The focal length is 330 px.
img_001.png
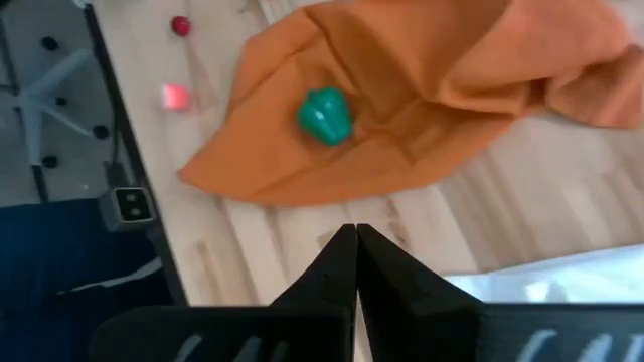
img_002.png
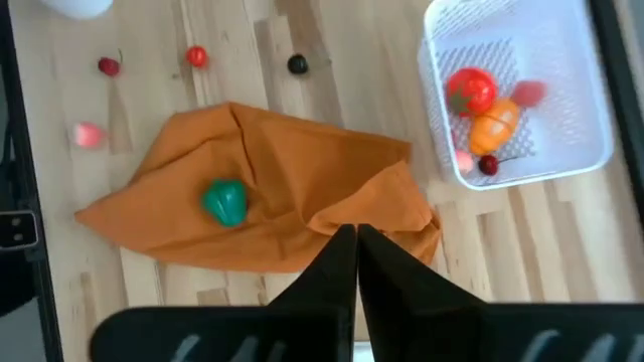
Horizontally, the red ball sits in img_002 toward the right.
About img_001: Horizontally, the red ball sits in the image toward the left.
